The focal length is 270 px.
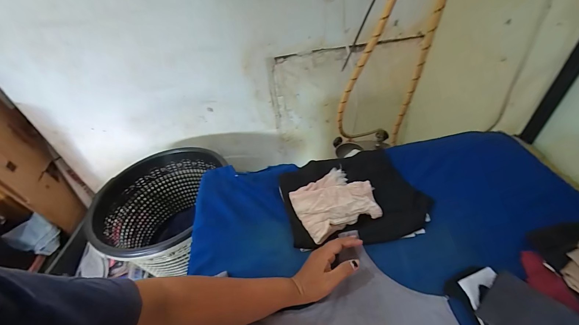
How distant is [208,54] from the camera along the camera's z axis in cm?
95.6

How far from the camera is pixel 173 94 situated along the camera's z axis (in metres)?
1.150

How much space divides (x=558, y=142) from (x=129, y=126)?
1489 millimetres

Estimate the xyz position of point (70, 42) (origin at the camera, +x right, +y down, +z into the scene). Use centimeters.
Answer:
(-82.1, -45.2, 100.6)

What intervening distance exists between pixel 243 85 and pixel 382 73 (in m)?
0.599

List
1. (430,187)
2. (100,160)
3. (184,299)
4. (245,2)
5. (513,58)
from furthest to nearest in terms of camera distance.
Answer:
(100,160) > (513,58) > (245,2) > (430,187) > (184,299)

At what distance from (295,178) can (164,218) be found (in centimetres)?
85.8

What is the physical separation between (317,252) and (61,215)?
1333mm

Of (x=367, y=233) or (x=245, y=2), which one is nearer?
(x=367, y=233)

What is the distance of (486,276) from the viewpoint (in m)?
0.433

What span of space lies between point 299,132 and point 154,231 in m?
0.792

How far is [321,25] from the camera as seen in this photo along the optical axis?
3.270 ft

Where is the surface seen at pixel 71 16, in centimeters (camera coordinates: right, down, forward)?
(-77.9, -52.2, 96.0)

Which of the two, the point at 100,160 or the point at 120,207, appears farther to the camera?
the point at 100,160

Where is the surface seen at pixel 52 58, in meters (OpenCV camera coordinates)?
(-0.912, -0.402, 1.033)

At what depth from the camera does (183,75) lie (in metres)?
1.076

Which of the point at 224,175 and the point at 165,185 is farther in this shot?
the point at 165,185

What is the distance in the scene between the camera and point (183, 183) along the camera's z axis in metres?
1.210

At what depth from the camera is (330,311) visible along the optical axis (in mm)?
431

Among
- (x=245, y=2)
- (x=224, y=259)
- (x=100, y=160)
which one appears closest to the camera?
(x=224, y=259)

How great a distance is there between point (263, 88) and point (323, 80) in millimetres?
249

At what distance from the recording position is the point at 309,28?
3.233ft

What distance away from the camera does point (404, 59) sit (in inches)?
43.78
